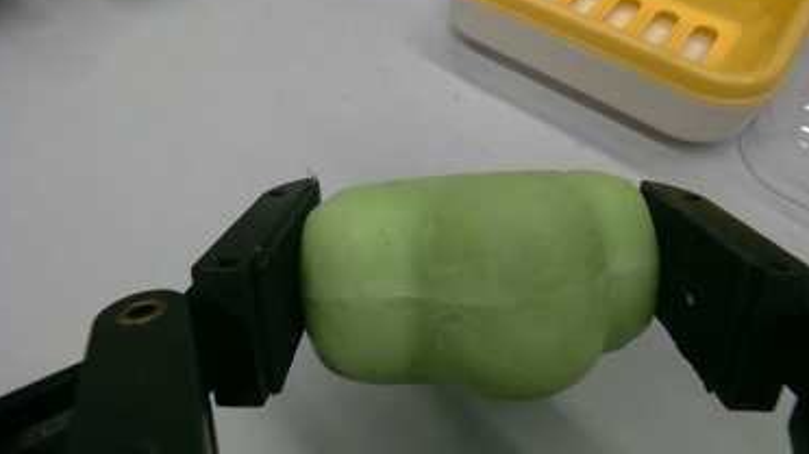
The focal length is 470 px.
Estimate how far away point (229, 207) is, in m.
0.170
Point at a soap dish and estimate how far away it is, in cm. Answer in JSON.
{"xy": [660, 18], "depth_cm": 21.1}
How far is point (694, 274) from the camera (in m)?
0.078
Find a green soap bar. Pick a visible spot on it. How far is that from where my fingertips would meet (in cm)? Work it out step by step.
Where the fingertips would meet: pixel (473, 220), depth ≈ 11.2 cm
Green soap bar: pixel (479, 274), depth ≈ 7.1 cm
Ahead = object depth − fingertip depth = 7.1 − 11.2 = -4.1 cm
Right of the fingertips ≈ -0.2 cm
Down from the fingertips ≈ 0.6 cm
Straight-line distance = √(ahead² + right² + down²) = √((-4.1)² + (-0.2)² + 0.6²) = 4.1 cm
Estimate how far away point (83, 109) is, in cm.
19.8
